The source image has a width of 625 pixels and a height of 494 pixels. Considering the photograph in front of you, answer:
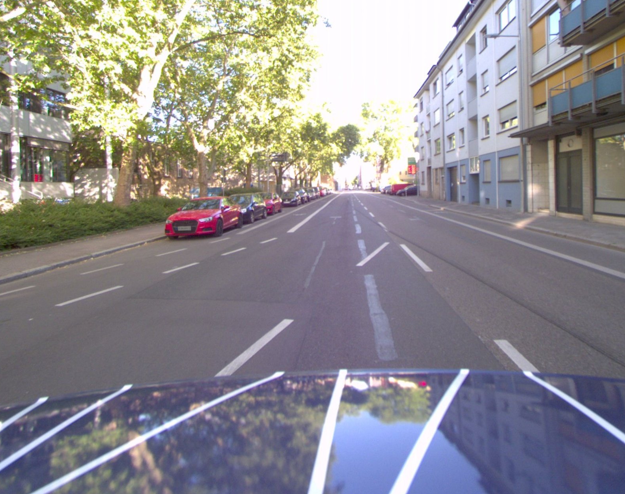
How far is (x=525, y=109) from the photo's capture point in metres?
15.7

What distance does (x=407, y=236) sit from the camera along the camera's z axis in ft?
38.1

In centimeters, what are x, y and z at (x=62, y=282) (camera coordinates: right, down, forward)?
(-501, 64, 804)

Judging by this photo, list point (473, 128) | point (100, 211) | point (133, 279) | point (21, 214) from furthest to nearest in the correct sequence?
1. point (473, 128)
2. point (100, 211)
3. point (21, 214)
4. point (133, 279)

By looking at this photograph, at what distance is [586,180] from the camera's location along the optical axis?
11.9 m

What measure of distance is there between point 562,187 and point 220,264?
1363 centimetres

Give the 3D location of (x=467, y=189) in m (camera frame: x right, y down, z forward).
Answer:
(11.52, -4.19, 25.02)

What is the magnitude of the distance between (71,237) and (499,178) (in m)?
20.0

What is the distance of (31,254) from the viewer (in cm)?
1063

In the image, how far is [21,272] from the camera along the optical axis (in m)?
8.70

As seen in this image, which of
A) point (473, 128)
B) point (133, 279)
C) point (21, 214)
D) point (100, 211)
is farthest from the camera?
point (473, 128)

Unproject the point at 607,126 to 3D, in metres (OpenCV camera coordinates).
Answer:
(9.88, -3.98, 10.62)

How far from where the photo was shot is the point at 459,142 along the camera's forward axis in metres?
26.2

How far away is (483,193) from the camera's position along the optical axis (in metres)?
22.1

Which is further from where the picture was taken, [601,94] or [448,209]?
[448,209]

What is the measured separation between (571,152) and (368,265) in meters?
11.0

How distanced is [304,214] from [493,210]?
11327 mm

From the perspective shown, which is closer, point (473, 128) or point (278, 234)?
point (278, 234)

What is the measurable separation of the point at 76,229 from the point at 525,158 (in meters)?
18.7

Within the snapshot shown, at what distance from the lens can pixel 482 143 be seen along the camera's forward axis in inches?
847

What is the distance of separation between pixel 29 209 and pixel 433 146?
106 feet

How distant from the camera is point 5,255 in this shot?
10.1 metres

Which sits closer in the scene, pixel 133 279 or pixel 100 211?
pixel 133 279
